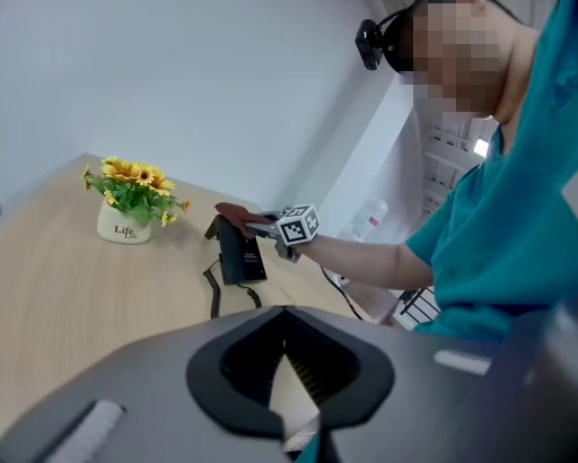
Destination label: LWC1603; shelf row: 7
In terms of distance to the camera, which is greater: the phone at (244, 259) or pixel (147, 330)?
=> the phone at (244, 259)
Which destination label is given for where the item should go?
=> LWC1603
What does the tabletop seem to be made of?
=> It seems to be made of light wood or a wood-look laminate.
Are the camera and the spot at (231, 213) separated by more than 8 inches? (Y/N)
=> Y
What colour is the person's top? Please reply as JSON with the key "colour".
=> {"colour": "teal"}
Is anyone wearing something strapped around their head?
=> Yes, the person has a black device strapped to their head.
